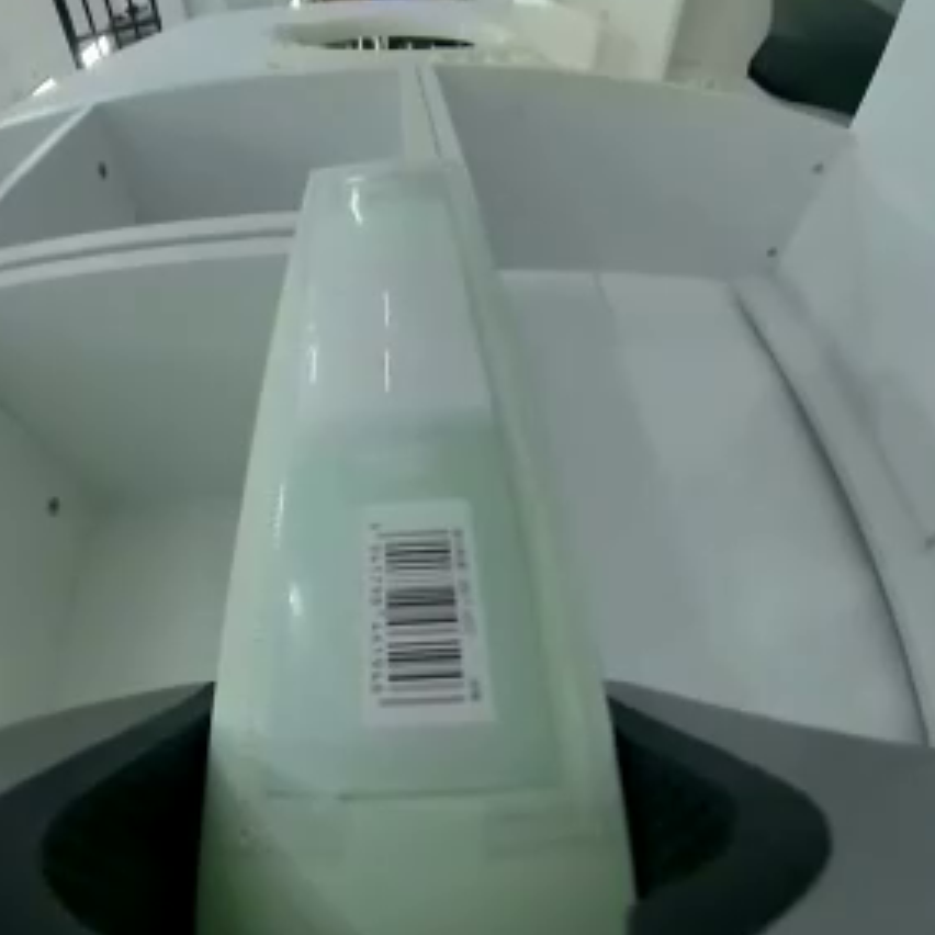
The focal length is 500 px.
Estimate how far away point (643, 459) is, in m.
0.44
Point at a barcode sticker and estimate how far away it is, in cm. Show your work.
Location: (423, 623)
Endpoints: (367, 612), (482, 612)
Span in pixels = 482 − 367 = 115 px
True span ≈ 2.2 cm
Depth = focal length × true span / span in pixels = 500 × 2.2 / 115 = 9.6 cm
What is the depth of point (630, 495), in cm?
41.5
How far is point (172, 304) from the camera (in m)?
0.24
